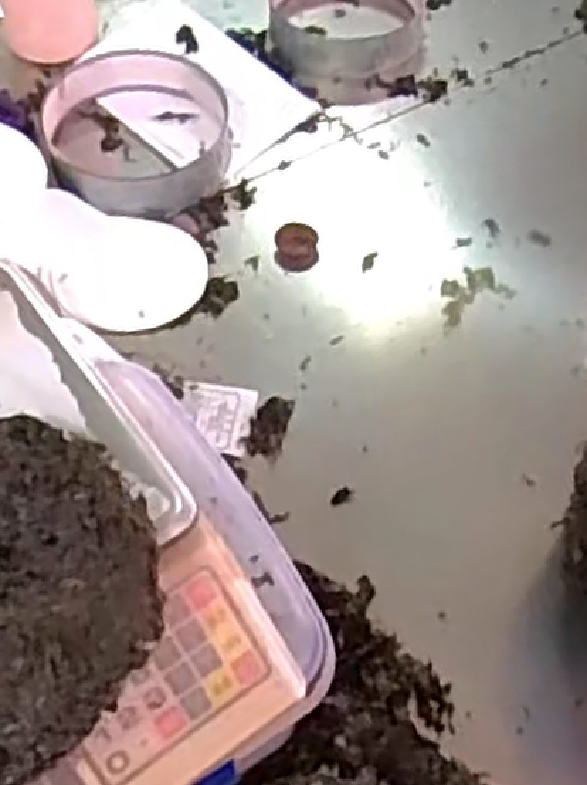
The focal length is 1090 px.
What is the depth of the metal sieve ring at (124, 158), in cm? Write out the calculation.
Opposite edges: (41, 134), (230, 134)
Real span ≈ 19.2 cm
Span in pixels = 230 - 41 = 189 px
Distance from the camera = focal length · real span / span in pixels = 1090 · 19.2 / 189 = 110.7 cm
